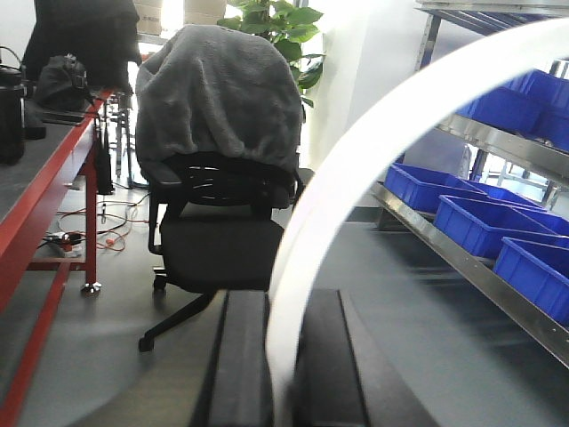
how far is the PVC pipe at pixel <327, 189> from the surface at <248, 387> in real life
That's roughly 0.038 meters.

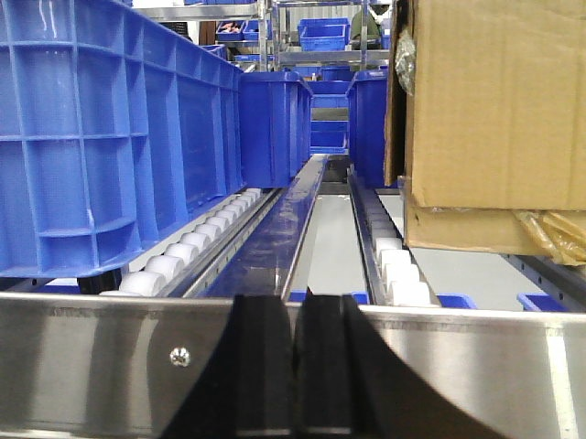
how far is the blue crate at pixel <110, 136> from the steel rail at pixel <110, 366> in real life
That's roughly 0.139 meters.

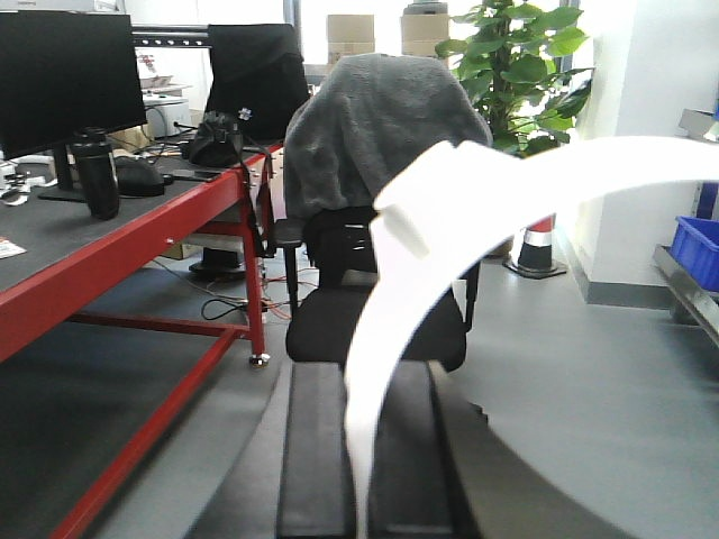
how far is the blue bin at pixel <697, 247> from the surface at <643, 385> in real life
That's roughly 0.502 meters.

